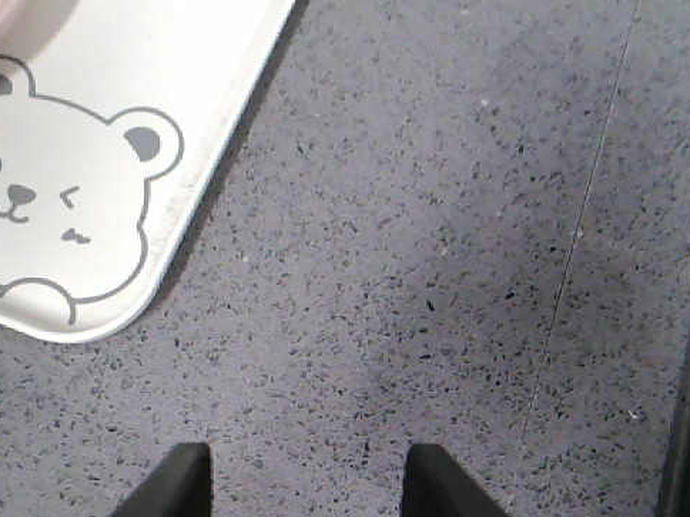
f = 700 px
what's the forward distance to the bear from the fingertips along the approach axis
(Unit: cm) The bear: 19.0 centimetres.
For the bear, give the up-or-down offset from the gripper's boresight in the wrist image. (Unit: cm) Estimate: 1.7 centimetres up.
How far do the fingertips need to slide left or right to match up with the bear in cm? That's 11.6 centimetres to the left.
